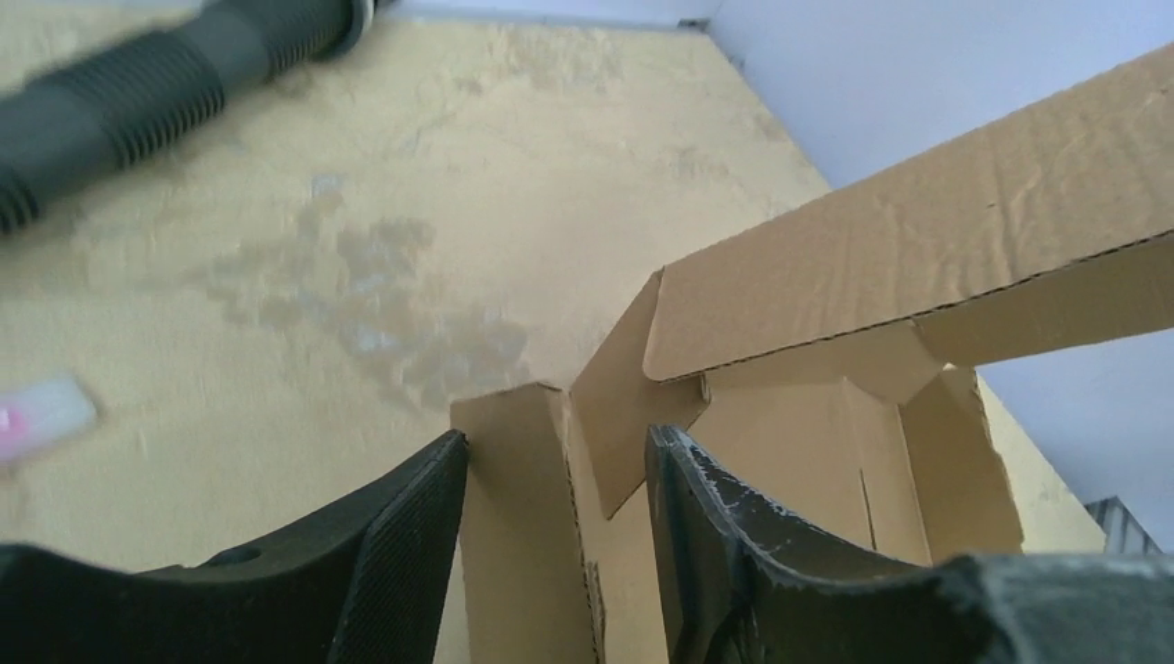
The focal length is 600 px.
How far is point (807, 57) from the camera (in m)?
0.716
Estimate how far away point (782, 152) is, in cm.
67.0
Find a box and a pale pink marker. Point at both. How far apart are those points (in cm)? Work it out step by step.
Box: pixel (861, 393), depth: about 39.9 cm
Pale pink marker: pixel (46, 411), depth: about 21.3 cm
Gap in the image plane: about 37.8 cm
Depth gap = 39.9 - 21.3 = 18.6 cm
Total distance = sqrt(gap in the image plane^2 + depth gap^2) = sqrt(37.8^2 + 18.6^2) = 42.1 cm
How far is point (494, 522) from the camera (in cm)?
14.7
